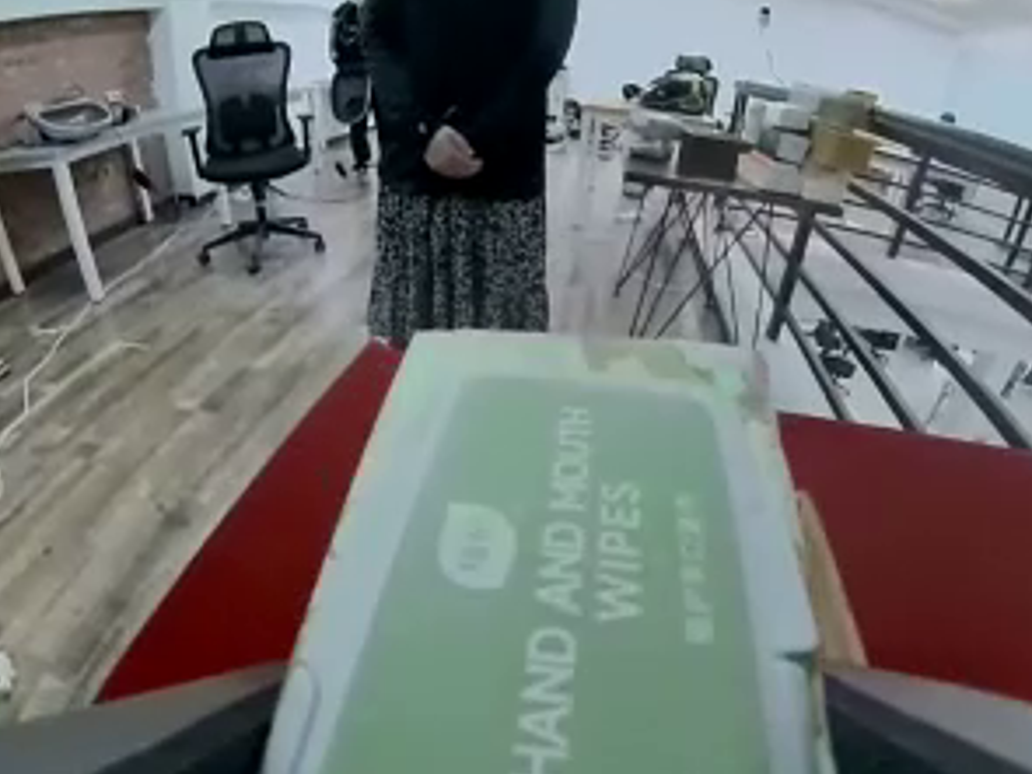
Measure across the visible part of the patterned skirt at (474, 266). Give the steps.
Real size ~ 42.2 cm
Edges: (376, 266), (547, 266)
Size in pixels = 547 - 376 = 171 px
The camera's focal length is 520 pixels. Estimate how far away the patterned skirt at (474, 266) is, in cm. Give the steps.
Distance from the camera = focal length * real size / size in pixels = 520 * 42.2 / 171 = 128.3 cm
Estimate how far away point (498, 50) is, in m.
0.905
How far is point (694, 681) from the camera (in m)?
0.077
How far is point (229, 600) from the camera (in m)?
0.256
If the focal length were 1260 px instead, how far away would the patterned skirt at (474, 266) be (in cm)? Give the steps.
Distance from the camera = focal length * real size / size in pixels = 1260 * 42.2 / 171 = 310.9 cm
